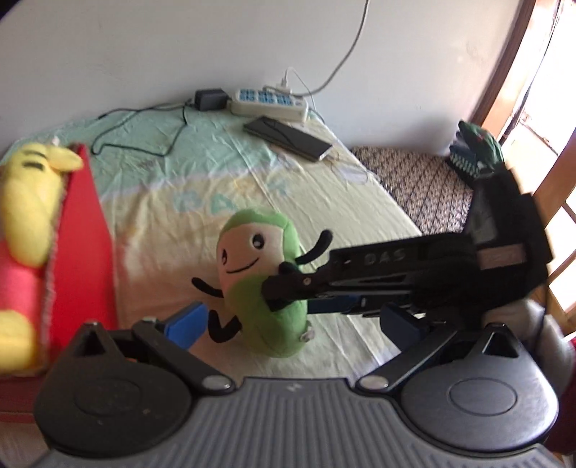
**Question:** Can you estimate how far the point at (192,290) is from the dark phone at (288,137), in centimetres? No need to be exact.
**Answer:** Approx. 34 centimetres.

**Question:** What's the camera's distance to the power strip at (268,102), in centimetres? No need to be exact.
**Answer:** Approx. 51 centimetres.

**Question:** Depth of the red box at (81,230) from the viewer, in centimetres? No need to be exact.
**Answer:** Approx. 15 centimetres.

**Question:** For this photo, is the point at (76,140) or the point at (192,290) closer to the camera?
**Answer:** The point at (192,290).

